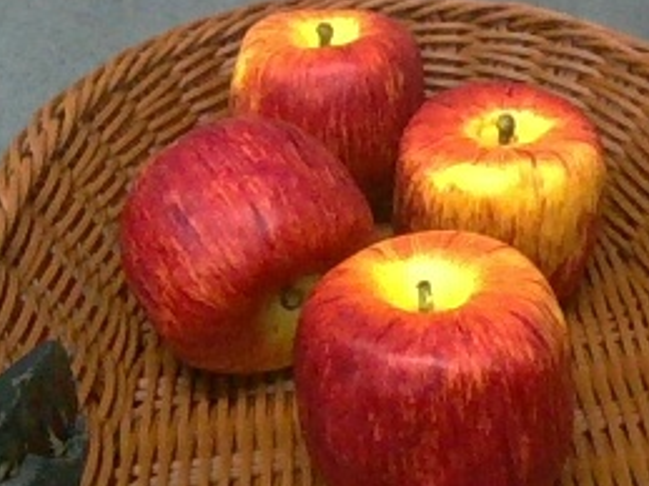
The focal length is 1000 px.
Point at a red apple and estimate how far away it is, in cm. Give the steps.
Position in the image: (502, 159)
Opposite edges: (404, 130), (598, 213)
Apparent size = √((598 - 404)² + (213 - 130)²) = 211 px
Real size ≈ 6.3 cm
Depth = focal length · real size / apparent size = 1000 · 6.3 / 211 = 29.9 cm
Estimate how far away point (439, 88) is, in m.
0.404
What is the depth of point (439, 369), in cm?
22.2
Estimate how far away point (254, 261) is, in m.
0.263
